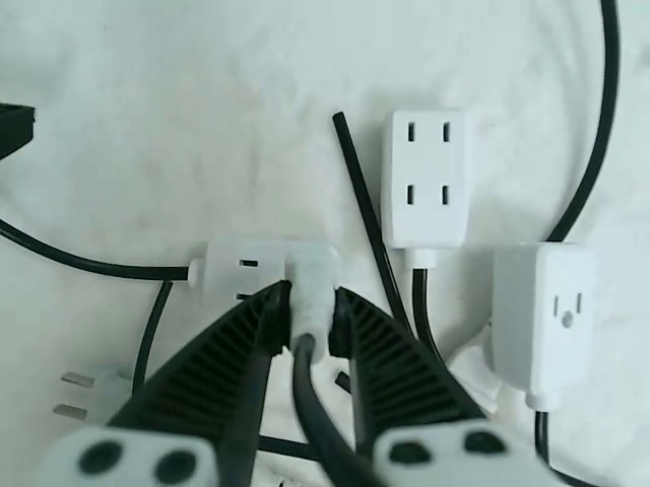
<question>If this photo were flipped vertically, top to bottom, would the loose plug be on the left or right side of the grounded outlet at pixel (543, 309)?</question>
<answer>Left.</answer>
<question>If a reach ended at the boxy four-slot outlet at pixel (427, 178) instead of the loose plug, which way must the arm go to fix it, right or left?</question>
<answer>Left.</answer>
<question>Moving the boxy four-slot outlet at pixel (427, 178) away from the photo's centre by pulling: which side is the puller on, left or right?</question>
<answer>Right.</answer>
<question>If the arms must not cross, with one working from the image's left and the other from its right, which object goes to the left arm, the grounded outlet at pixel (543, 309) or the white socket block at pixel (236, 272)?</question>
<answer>The white socket block.</answer>
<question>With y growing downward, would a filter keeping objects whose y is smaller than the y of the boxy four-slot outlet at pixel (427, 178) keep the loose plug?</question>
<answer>No.</answer>
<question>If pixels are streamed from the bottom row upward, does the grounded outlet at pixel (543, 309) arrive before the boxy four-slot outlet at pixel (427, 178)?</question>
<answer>Yes.</answer>
